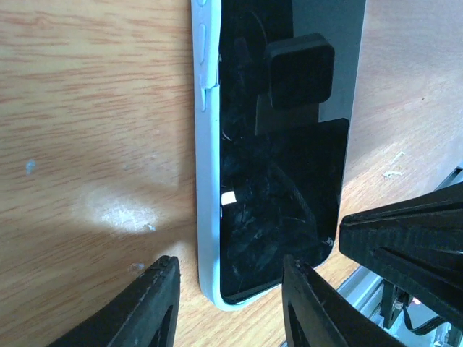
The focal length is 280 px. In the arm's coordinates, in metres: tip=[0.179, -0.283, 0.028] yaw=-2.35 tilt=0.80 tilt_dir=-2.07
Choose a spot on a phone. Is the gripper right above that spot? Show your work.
Phone: at (277, 61)
Going straight down, the gripper lands at: (210, 258)
Offset right in the picture ~ 0.027 m
Offset up in the picture ~ 0.069 m
Picture right, in the arm's axes = (cos(yaw), sin(yaw)) = (cos(-2.35), sin(-2.35)) = (-0.703, -0.711)
Picture up, in the arm's axes = (-sin(yaw), cos(yaw)) = (0.711, -0.703)
Move = offset right * picture right + offset up * picture up = 0.027 * (-0.703, -0.711) + 0.069 * (0.711, -0.703) = (0.030, -0.068) m
New position = tip + move = (0.179, -0.283) + (0.030, -0.068) = (0.209, -0.351) m
Distance to move = sqrt(0.030**2 + (-0.068)**2) = 0.074 m
Lined up (within 0.02 m)? 0.074 >= 0.02, so no
